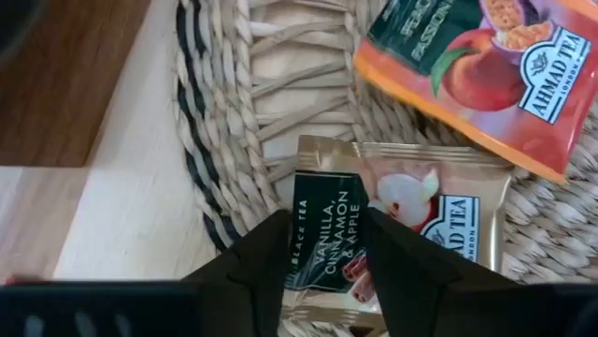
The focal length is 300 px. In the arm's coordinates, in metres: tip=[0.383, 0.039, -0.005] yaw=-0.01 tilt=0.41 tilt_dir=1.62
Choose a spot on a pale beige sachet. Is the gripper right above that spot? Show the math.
Pale beige sachet: at (410, 202)
Spot straight below the gripper: (329, 223)
Offset right in the picture ≈ 0.024 m
Offset up in the picture ≈ 0.008 m
Picture right, in the arm's axes = (cos(yaw), sin(yaw)) = (cos(-0.01), sin(-0.01)) = (1.000, -0.010)
Picture up, in the arm's axes = (-sin(yaw), cos(yaw)) = (0.010, 1.000)
Move = offset right · picture right + offset up · picture up = 0.024 · (1.000, -0.010) + 0.008 · (0.010, 1.000) = (0.024, 0.008) m
Target = tip + move = (0.383, 0.039) + (0.024, 0.008) = (0.407, 0.047) m
Length of the move = √(0.024² + 0.008²) = 0.025 m
Lined up (within 0.02 m)? 0.025 ≥ 0.02, so no
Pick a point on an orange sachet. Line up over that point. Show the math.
Orange sachet: at (467, 65)
Spot straight below the gripper: (329, 223)
Offset right in the picture ≈ 0.041 m
Offset up in the picture ≈ 0.050 m
Picture right, in the arm's axes = (cos(yaw), sin(yaw)) = (cos(-0.01), sin(-0.01)) = (1.000, -0.010)
Picture up, in the arm's axes = (-sin(yaw), cos(yaw)) = (0.010, 1.000)
Move = offset right · picture right + offset up · picture up = 0.041 · (1.000, -0.010) + 0.050 · (0.010, 1.000) = (0.042, 0.050) m
Target = tip + move = (0.383, 0.039) + (0.042, 0.050) = (0.425, 0.089) m
Length of the move = √(0.042² + 0.050²) = 0.065 m
Lined up before the move (within 0.02 m)? 0.065 ≥ 0.02, so no
